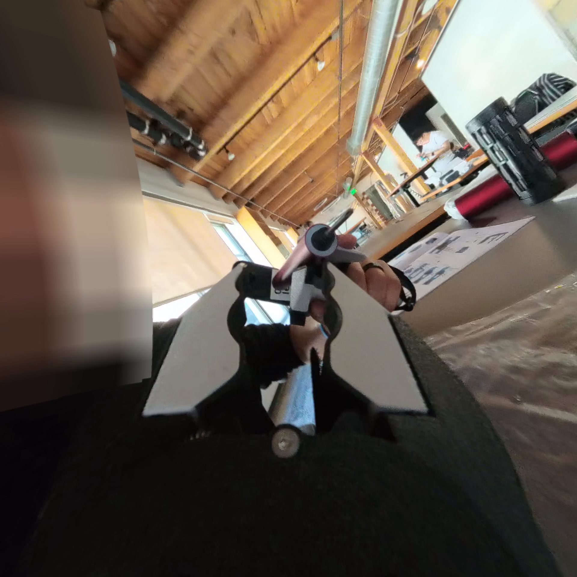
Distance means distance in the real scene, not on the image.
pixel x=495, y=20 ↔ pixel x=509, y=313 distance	648.1 centimetres.
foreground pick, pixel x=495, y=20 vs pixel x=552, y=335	Pixel x=552, y=335.
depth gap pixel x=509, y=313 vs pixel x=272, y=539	18.8 centimetres.
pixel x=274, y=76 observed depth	327.1 centimetres.
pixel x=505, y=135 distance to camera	39.6 centimetres.
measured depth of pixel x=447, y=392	6.6 centimetres.
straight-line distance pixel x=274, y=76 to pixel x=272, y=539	434.7 centimetres.
